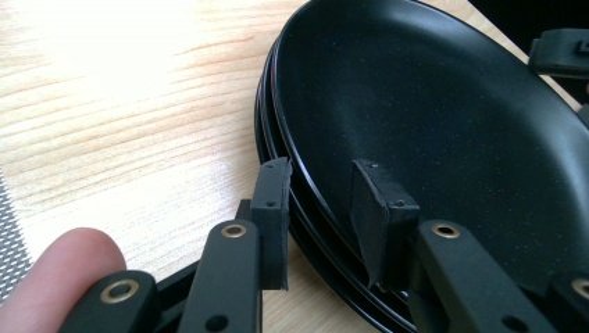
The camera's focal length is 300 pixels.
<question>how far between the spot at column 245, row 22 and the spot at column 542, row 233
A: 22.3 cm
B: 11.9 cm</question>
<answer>A</answer>
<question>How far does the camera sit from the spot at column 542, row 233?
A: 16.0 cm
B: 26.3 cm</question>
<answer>A</answer>
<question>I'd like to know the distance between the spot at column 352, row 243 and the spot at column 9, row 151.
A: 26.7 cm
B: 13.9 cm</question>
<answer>B</answer>
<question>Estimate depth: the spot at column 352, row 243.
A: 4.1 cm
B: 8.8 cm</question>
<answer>B</answer>
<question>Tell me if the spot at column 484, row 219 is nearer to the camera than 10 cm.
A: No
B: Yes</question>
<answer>A</answer>
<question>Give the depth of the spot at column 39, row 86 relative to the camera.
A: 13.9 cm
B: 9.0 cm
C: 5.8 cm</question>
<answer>A</answer>
